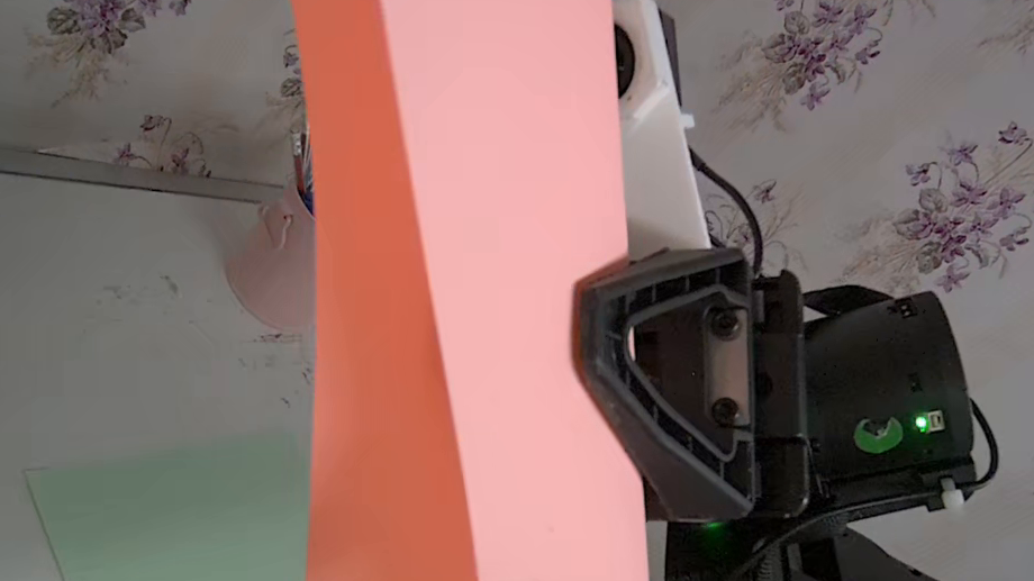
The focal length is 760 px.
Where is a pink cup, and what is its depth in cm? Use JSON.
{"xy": [269, 296], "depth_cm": 67.2}
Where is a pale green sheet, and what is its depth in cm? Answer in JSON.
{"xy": [179, 535], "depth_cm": 51.9}
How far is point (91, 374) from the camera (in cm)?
53.6
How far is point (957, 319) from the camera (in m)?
0.70
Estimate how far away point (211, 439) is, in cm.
57.9
